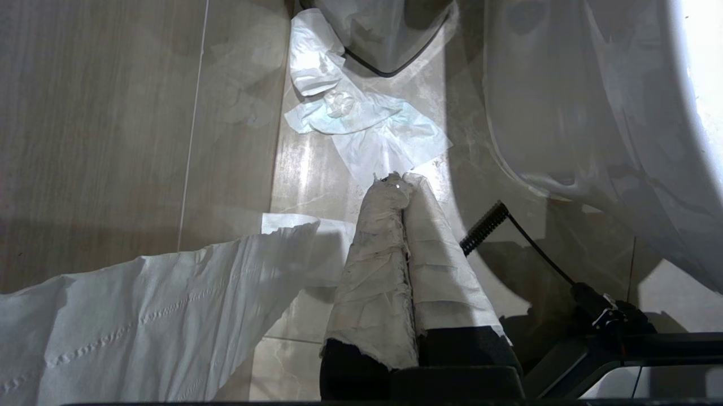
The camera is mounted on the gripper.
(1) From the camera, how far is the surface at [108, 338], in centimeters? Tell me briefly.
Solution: About 10.8 centimeters from the camera.
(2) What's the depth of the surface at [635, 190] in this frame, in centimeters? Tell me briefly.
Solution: 27.1 centimeters.
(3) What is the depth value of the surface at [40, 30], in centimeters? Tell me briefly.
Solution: Approximately 17.7 centimeters.
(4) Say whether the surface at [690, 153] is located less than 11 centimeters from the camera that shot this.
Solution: no
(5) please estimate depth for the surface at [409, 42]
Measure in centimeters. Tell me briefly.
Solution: About 54.5 centimeters.
